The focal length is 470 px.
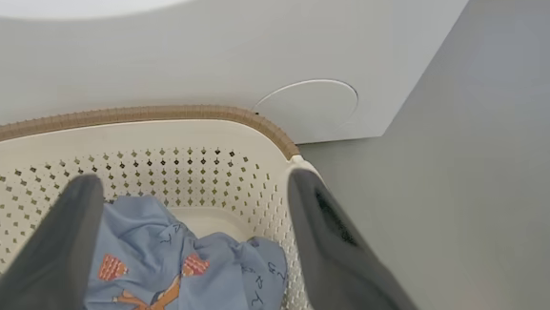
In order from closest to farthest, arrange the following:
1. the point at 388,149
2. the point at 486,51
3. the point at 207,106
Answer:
the point at 207,106, the point at 388,149, the point at 486,51

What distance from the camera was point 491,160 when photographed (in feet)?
1.891

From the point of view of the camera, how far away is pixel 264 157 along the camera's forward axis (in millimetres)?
397

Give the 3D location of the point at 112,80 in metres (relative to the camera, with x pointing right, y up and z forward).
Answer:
(-0.128, 0.058, 0.361)

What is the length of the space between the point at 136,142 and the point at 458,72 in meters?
0.449

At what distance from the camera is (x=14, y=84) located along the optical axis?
0.337 metres

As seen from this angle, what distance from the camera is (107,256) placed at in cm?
33.1

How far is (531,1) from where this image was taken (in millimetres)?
758

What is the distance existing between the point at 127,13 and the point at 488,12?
0.603 meters

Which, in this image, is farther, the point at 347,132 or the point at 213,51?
the point at 347,132

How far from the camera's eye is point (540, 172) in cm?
57.9

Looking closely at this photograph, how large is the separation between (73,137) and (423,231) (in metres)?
0.355

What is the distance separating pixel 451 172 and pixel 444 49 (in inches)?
7.78

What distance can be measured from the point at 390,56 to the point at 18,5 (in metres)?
0.296

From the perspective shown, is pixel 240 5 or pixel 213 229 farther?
pixel 213 229

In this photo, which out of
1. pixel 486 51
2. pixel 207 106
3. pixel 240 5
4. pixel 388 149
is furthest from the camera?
pixel 486 51

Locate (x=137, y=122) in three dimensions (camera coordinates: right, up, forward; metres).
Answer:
(-0.112, 0.025, 0.379)

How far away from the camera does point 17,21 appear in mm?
288

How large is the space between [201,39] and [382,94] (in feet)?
0.663

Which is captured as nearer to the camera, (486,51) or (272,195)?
(272,195)

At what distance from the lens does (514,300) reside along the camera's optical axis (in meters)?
0.490

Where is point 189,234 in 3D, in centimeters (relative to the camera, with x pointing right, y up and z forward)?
(-6.7, -6.3, 37.4)

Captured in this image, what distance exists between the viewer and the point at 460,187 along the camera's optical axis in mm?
549
